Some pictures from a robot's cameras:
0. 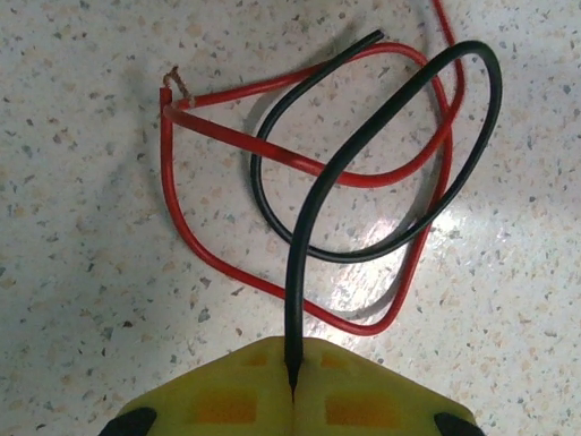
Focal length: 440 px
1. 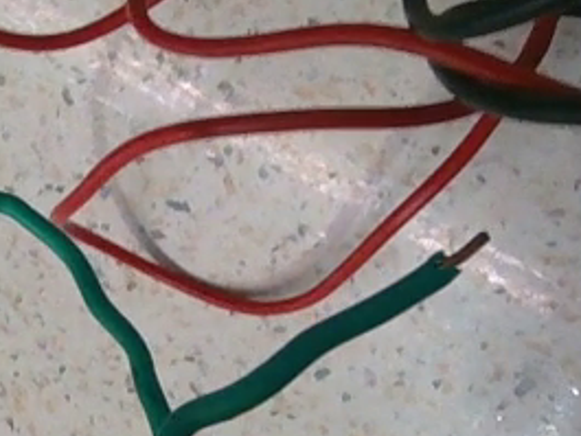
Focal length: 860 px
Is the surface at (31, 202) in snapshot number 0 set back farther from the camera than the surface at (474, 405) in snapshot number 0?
no
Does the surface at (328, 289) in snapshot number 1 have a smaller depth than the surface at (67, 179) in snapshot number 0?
no
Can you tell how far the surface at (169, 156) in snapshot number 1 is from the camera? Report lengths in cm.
18.1
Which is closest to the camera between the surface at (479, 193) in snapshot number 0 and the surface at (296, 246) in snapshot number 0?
surface at (296, 246) in snapshot number 0
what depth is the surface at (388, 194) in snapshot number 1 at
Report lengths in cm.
17.1
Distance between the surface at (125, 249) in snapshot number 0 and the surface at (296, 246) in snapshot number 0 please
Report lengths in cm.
6.3
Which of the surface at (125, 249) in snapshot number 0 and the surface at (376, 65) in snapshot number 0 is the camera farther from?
surface at (376, 65) in snapshot number 0
